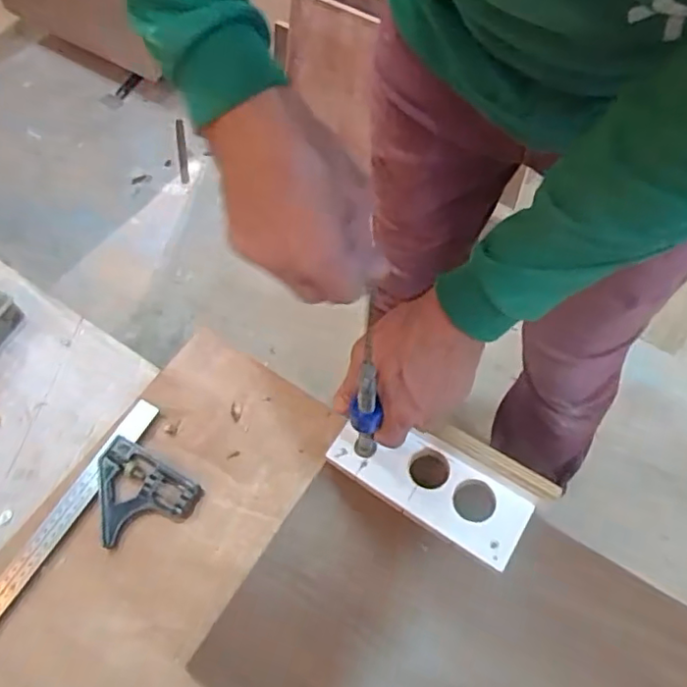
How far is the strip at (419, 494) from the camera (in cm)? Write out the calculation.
Edges: (343, 426), (519, 540)
Actual span ≈ 18.9 cm
Span in pixels = √((519 − 343)² + (540 − 426)²) = 210 px
Focal length ≈ 600 px
Depth = focal length × actual span ÷ span in pixels = 600 × 18.9 ÷ 210 = 54.0 cm
